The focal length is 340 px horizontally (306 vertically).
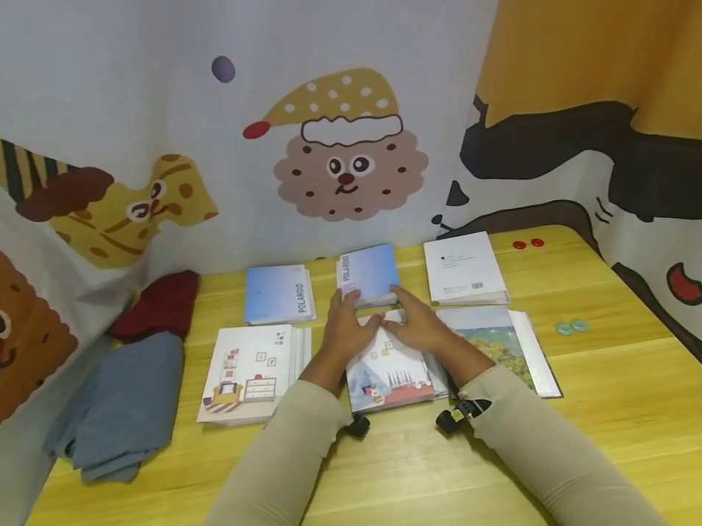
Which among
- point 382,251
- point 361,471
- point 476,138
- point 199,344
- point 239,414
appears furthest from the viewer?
point 382,251

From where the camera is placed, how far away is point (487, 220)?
2.533ft

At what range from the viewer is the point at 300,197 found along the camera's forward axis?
2.072 ft

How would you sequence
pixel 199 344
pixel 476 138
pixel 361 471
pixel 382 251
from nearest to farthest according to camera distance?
pixel 361 471 → pixel 476 138 → pixel 199 344 → pixel 382 251

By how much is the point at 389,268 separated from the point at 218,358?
35.7 cm

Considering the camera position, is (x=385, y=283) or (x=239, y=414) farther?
(x=385, y=283)

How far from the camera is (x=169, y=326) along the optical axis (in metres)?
0.66

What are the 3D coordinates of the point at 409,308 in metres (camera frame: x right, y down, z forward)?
(0.098, 0.083, 0.562)

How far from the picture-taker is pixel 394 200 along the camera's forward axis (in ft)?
2.20

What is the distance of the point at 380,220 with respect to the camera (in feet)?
2.35

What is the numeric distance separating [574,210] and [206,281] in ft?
2.81

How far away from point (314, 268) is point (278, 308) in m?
0.16

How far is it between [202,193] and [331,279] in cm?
31.0

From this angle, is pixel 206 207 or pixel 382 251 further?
pixel 382 251

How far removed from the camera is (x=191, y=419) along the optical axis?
561 mm

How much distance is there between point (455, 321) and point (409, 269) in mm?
174

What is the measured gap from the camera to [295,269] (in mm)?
750

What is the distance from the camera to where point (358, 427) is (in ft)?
1.64

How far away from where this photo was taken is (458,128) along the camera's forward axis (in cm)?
55.9

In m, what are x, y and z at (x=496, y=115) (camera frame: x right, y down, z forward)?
(0.240, -0.269, 0.550)

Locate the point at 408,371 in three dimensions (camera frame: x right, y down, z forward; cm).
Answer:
(9.1, 19.0, 53.8)

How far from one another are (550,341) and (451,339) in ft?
0.70
